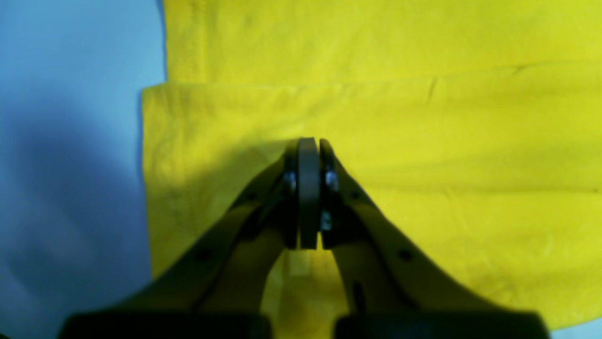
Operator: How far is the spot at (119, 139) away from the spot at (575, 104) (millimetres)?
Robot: Around 222 millimetres.
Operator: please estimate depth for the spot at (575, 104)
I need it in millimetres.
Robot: Around 119 millimetres.
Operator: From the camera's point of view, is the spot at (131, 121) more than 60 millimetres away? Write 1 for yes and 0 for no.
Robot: 1
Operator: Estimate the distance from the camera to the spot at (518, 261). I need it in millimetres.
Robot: Around 125 millimetres.
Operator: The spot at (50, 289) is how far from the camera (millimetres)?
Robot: Around 130 millimetres.
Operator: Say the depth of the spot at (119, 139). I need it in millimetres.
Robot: Around 126 millimetres.
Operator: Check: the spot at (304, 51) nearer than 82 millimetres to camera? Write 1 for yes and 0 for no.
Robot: 0
